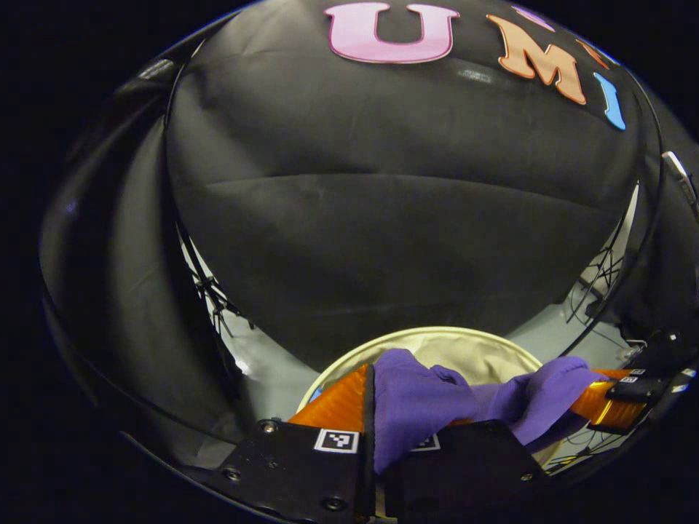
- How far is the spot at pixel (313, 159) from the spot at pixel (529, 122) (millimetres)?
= 469
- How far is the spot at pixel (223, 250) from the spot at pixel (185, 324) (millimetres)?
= 209
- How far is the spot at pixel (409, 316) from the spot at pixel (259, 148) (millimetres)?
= 573
